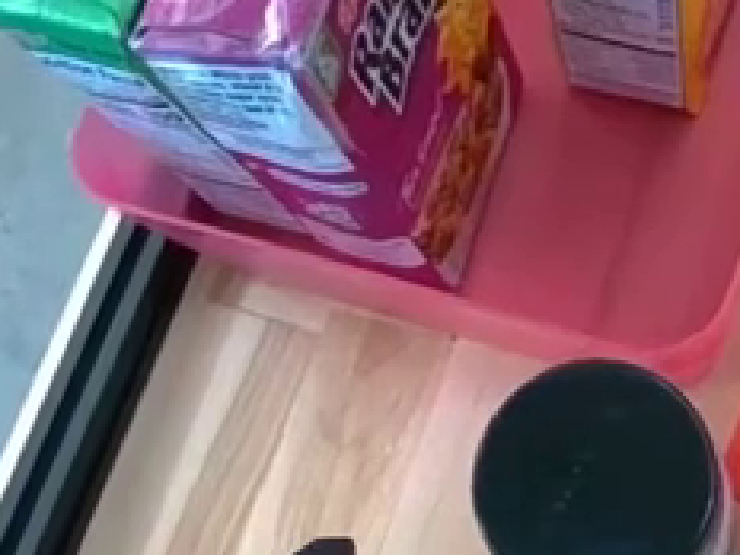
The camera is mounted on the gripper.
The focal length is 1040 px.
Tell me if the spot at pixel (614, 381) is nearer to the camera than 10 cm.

No.

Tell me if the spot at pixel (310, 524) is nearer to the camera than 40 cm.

Yes.

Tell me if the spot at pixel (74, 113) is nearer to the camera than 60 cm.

No.

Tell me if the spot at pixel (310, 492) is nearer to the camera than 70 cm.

Yes.

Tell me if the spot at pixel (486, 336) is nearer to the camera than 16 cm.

No.

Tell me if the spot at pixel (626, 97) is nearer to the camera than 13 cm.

No.

